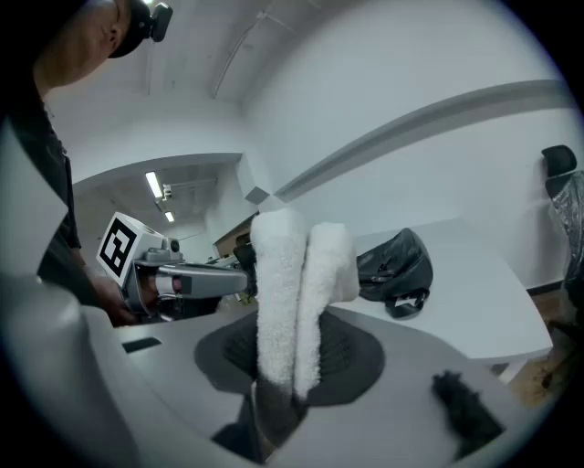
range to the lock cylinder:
not in this picture
